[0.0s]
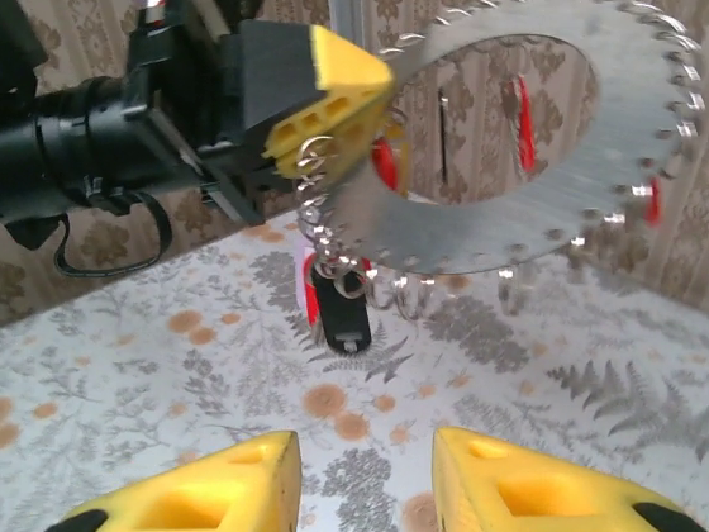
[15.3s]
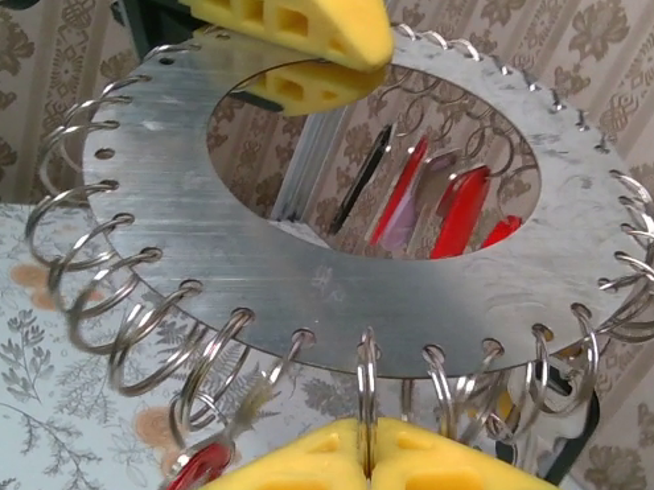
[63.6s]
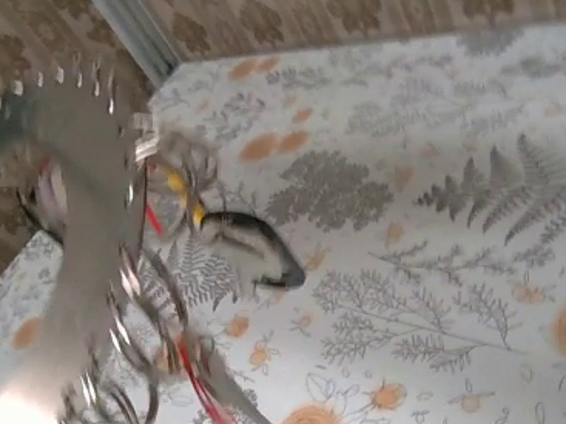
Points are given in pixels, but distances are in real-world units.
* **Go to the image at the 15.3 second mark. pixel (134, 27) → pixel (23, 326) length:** 0.359 m.
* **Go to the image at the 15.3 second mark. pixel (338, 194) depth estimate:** 0.885 m.
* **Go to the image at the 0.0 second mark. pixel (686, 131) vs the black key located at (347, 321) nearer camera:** Pixel (686, 131).
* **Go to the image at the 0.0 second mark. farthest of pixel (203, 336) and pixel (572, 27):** Pixel (203, 336).
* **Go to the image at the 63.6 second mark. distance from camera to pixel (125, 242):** 0.126 m.
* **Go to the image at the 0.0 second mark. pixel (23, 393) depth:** 0.505 m.
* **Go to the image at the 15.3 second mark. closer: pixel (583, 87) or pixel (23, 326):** Pixel (23, 326).
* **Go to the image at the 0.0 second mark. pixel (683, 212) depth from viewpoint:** 0.550 m.
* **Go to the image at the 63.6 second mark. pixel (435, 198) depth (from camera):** 0.461 m.
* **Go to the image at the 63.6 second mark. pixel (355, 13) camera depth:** 0.688 m.
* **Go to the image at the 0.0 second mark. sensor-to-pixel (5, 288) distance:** 0.657 m.
